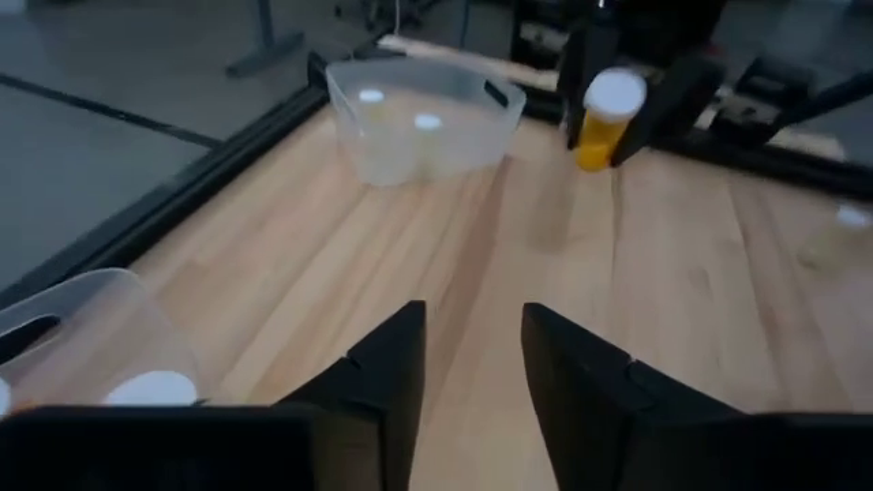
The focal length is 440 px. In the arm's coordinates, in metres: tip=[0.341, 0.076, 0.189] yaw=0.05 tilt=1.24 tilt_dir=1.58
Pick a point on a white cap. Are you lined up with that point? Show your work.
White cap: at (617, 89)
Going straight down, the gripper lands: below the image
Error right in the image: about 0.076 m
Error up in the image: about 0.144 m
Image right, in the arm's axes = (cos(yaw), sin(yaw)) = (cos(0.05), sin(0.05)) = (0.999, 0.050)
Image up, in the arm's axes = (-sin(yaw), cos(yaw)) = (-0.050, 0.999)
Move = error right * image right + error up * image up = 0.076 * (0.999, 0.050) + 0.144 * (-0.050, 0.999) = (0.069, 0.148) m
New position = tip + move = (0.341, 0.076) + (0.069, 0.148) = (0.410, 0.224) m
Distance to move = sqrt(0.069^2 + 0.148^2) = 0.163 m
Lined up (within 0.02 m)? 0.163 >= 0.02, so no
